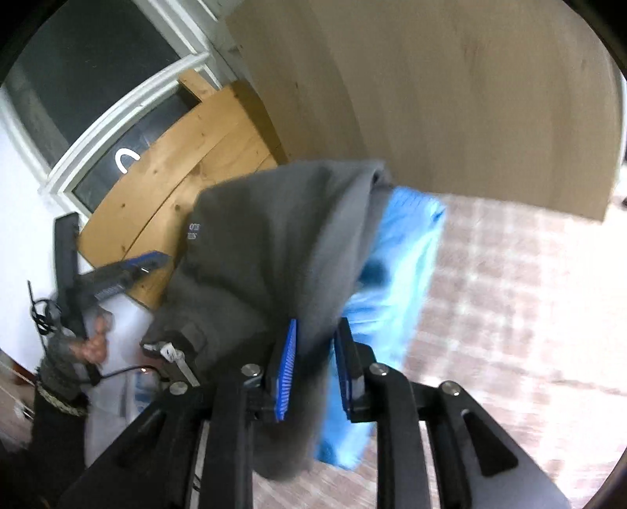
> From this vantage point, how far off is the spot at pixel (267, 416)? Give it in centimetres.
6.5 cm
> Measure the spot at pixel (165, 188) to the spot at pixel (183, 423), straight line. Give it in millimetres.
372 mm
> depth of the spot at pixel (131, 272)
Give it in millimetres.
199 mm
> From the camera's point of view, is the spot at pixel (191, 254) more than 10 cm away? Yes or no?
yes
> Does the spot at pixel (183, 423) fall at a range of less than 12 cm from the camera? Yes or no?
yes
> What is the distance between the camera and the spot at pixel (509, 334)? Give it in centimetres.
16.9 cm
